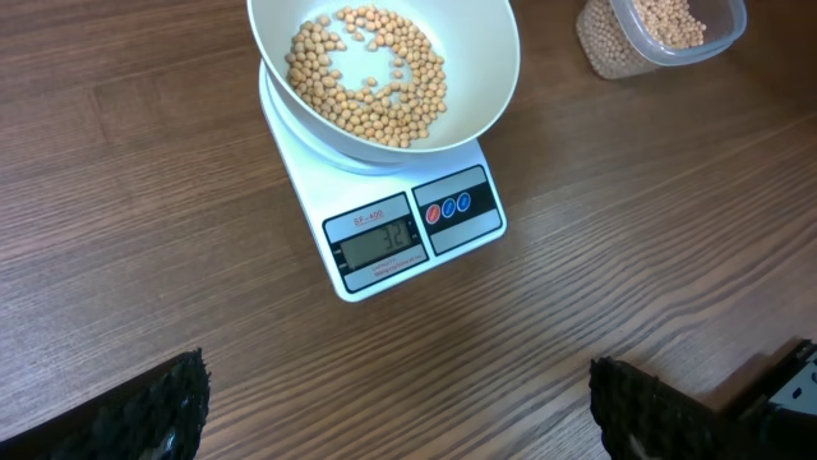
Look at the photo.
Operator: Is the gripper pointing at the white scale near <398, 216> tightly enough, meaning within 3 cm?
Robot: No
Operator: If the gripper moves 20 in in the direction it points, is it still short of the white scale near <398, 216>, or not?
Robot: No
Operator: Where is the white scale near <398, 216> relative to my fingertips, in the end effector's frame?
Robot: Left 0.8 cm, down 5.4 cm, forward 21.1 cm
